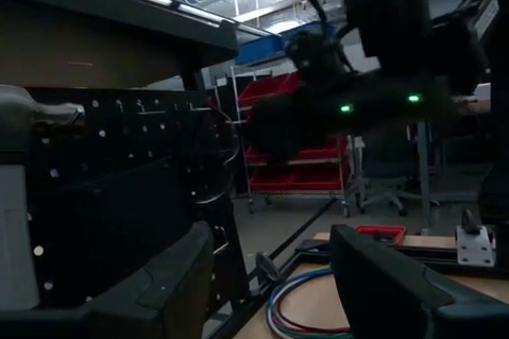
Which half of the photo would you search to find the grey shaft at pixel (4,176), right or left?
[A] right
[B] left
[B] left
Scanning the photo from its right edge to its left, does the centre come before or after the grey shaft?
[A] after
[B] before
[B] before
